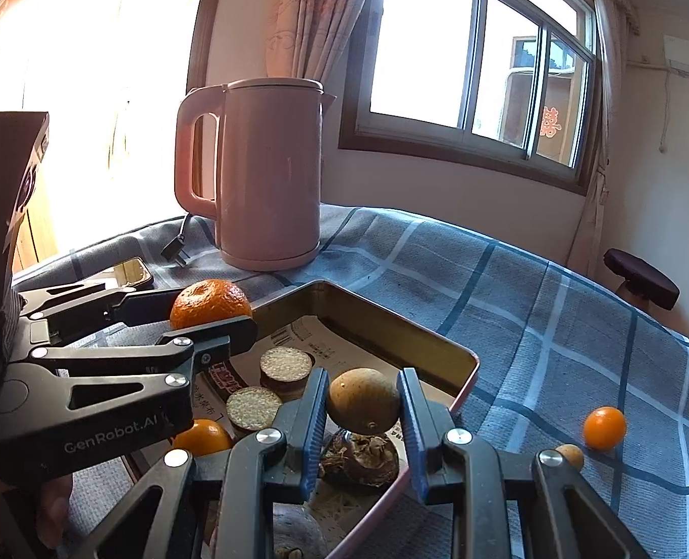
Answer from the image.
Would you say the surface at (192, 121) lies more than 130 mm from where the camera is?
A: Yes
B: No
A
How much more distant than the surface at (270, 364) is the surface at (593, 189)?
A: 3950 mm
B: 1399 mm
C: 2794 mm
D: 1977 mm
B
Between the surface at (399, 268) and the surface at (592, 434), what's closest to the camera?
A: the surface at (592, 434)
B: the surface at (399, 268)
A
